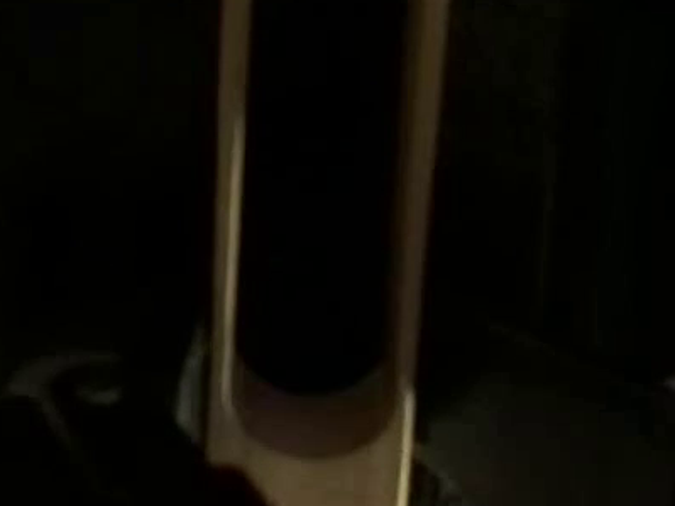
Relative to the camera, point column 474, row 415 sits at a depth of 16.3 centimetres.
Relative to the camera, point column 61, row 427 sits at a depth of 11.8 centimetres.
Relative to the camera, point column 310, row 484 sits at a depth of 15.4 centimetres.
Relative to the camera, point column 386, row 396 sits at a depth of 15.2 centimetres.
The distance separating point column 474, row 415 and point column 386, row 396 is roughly 1.5 centimetres.
